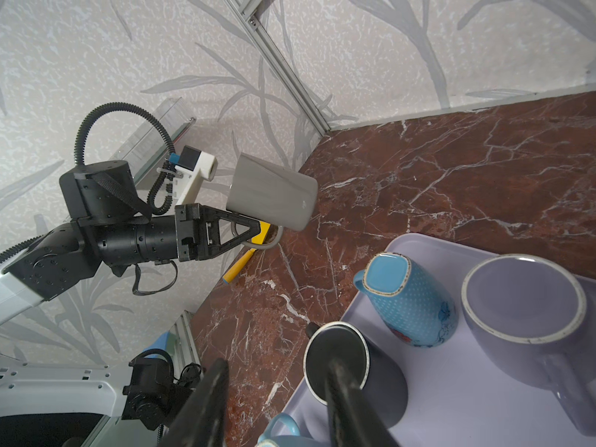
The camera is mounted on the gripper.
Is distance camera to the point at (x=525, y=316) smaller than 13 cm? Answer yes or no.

no

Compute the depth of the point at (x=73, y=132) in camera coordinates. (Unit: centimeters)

Approximately 53.7 cm.

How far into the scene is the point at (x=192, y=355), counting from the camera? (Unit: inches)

23.6 in, roughly.

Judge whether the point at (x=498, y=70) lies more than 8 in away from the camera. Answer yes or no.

yes

